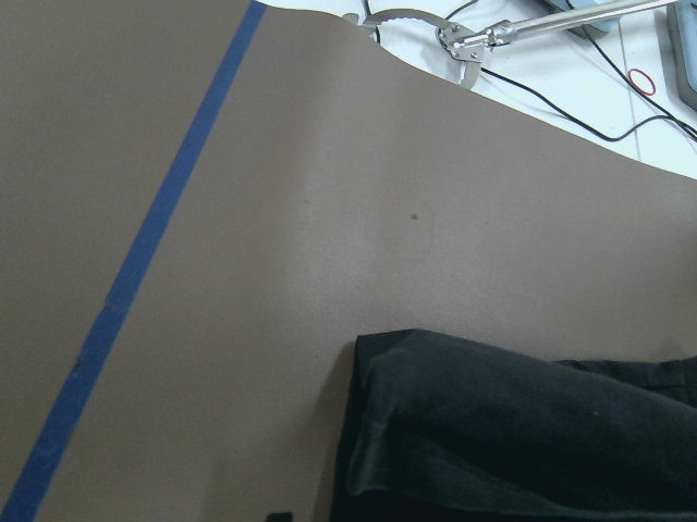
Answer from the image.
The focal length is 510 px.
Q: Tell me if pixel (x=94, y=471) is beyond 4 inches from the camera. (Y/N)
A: Y
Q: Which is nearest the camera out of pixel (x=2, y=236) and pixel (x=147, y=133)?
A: pixel (x=2, y=236)
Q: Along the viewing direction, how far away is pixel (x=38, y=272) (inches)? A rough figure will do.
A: about 8 inches
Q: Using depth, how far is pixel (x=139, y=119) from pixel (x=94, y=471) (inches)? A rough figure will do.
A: about 6 inches
